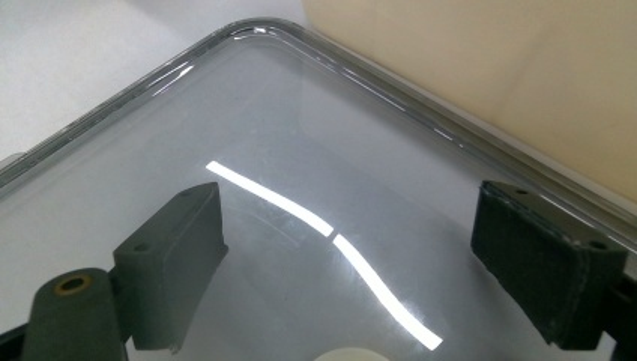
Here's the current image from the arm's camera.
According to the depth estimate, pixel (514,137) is 11.9 cm from the camera.
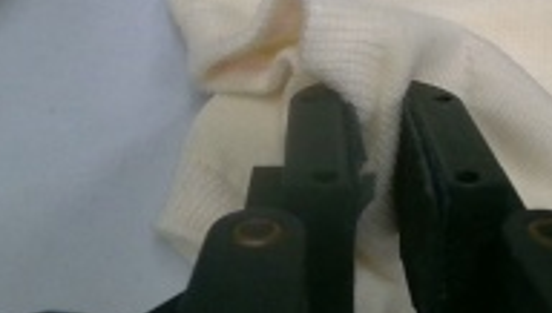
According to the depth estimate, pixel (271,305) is 5.9 cm from the camera.
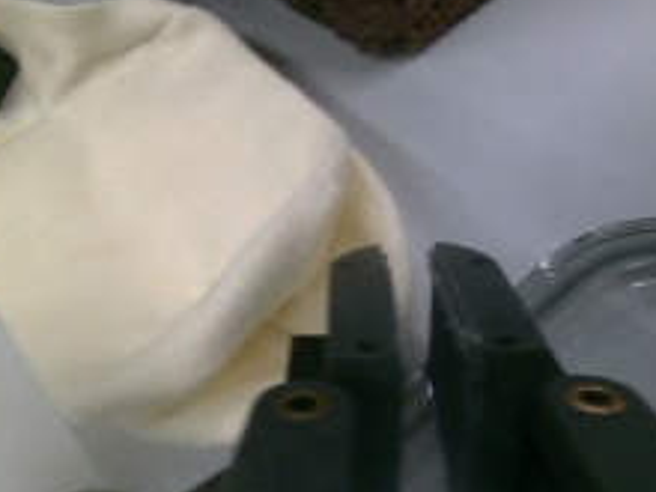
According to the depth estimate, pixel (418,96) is 16.3 cm from the camera.
